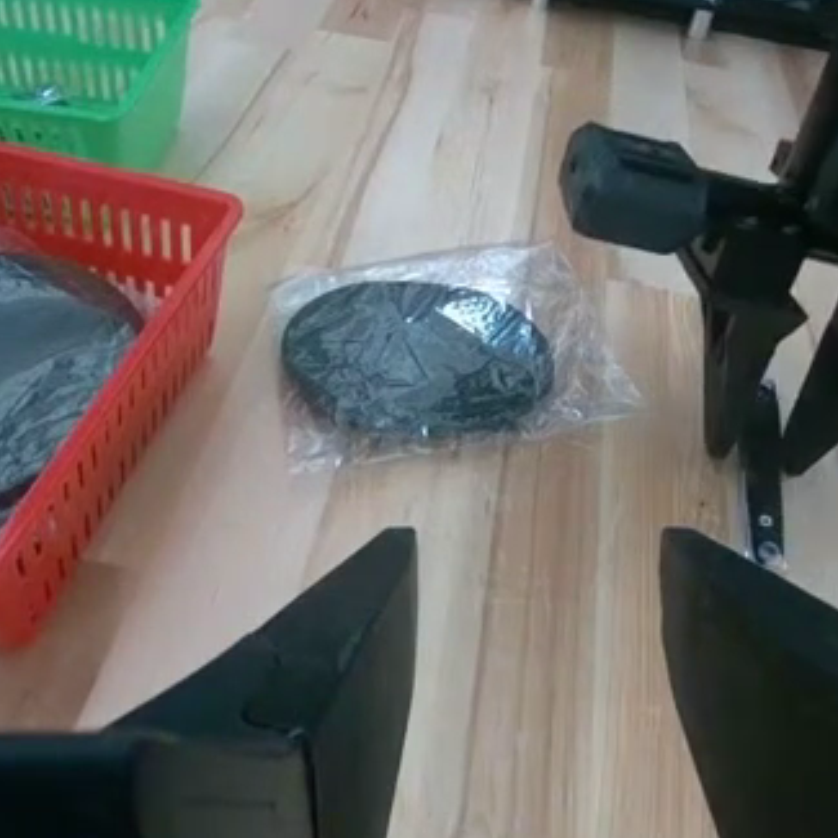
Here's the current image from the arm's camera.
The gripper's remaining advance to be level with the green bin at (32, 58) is 320 mm.
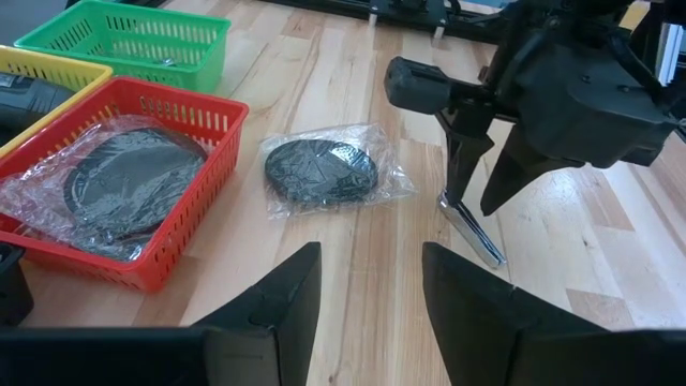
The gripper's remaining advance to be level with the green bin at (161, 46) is 320 mm.
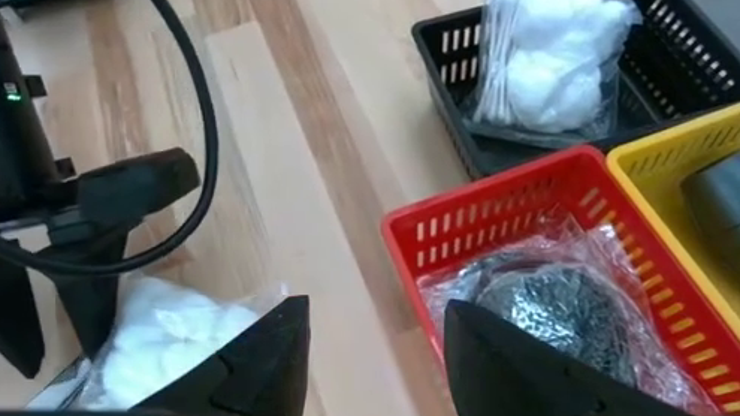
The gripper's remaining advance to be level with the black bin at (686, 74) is 201 mm.
